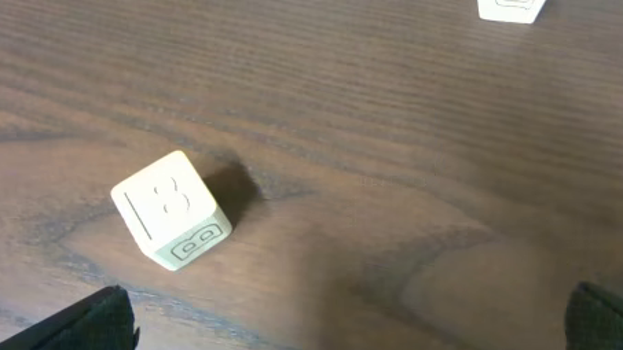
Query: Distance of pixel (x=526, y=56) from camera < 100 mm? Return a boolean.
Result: False
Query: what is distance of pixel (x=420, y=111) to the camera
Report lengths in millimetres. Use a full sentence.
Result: The depth of pixel (x=420, y=111) is 211 mm.
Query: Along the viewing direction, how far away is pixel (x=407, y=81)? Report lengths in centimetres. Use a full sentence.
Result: In this image, the depth of pixel (x=407, y=81) is roughly 21.8 cm.
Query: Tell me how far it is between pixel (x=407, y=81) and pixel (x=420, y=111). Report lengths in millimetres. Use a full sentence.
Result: The actual distance between pixel (x=407, y=81) and pixel (x=420, y=111) is close to 18 mm.
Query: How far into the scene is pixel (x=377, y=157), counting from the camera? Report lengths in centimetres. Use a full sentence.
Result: The z-distance from the camera to pixel (x=377, y=157) is 20.2 cm.
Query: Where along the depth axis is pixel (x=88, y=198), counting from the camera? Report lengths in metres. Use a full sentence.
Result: From the lens, pixel (x=88, y=198) is about 0.199 m away.
